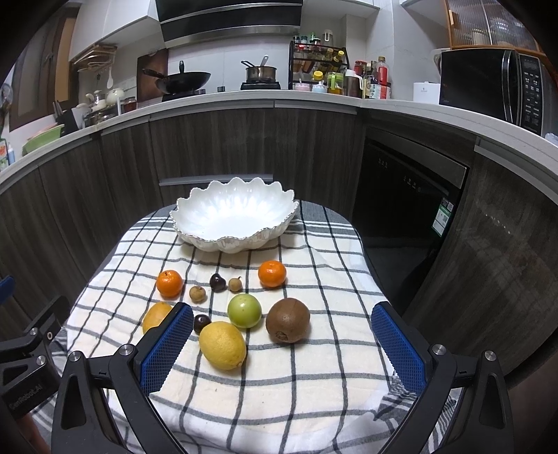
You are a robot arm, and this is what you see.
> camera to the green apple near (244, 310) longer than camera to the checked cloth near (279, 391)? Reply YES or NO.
YES.
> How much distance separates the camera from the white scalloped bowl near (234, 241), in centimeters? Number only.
36.2
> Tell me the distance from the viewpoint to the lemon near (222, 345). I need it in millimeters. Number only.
215
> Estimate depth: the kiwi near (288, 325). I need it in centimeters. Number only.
24.9
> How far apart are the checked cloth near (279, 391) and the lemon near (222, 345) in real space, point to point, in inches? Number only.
3.5
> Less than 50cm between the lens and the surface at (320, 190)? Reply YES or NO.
NO.
